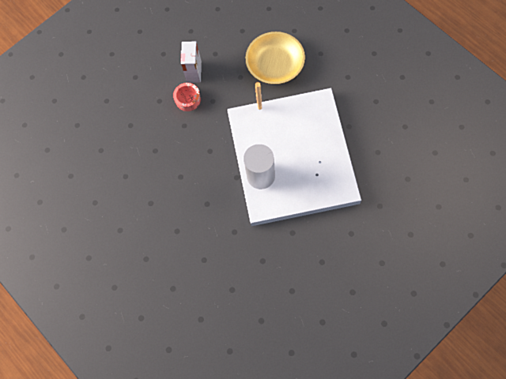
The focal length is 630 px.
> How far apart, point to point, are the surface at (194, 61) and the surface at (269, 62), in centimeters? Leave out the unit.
12.1
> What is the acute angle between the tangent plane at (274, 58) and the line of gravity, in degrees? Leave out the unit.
90
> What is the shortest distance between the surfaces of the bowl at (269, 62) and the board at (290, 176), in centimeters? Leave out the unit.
2.3
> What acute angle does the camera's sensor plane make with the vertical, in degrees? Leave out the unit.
71
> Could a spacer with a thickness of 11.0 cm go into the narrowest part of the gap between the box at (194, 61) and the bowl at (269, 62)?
No
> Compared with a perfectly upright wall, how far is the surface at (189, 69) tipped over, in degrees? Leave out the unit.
0
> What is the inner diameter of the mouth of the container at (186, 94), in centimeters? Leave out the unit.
3.0
